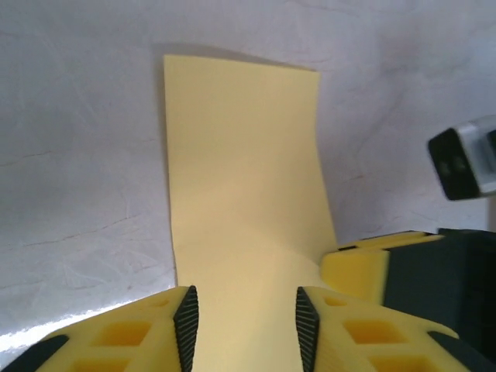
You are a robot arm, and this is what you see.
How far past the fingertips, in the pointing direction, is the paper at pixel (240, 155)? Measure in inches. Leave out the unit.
3.4
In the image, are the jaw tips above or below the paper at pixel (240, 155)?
below
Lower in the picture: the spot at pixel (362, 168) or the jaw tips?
the jaw tips
